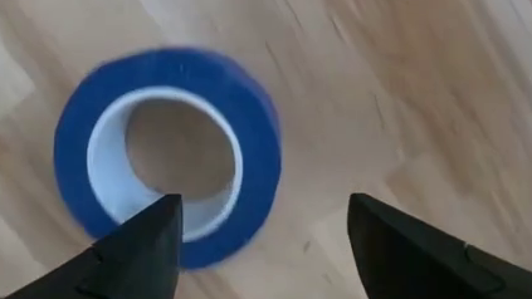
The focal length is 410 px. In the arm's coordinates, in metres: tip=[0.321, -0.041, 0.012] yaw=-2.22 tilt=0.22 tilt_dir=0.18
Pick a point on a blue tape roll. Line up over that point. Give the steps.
Blue tape roll: at (190, 76)
Where the gripper would land: (272, 208)
Error right in the image ~ -0.022 m
Error up in the image ~ 0.035 m
Image right, in the arm's axes = (cos(yaw), sin(yaw)) = (cos(-2.22), sin(-2.22)) = (-0.605, -0.797)
Image up, in the arm's axes = (-sin(yaw), cos(yaw)) = (0.797, -0.605)
Move = error right * image right + error up * image up = -0.022 * (-0.605, -0.797) + 0.035 * (0.797, -0.605) = (0.041, -0.004) m
Goal = tip + move = (0.321, -0.041) + (0.041, -0.004) = (0.362, -0.045) m
Length of the move = sqrt(0.041**2 + (-0.004)**2) = 0.041 m
Lined up before the move (within 0.02 m)? 0.041 >= 0.02, so no
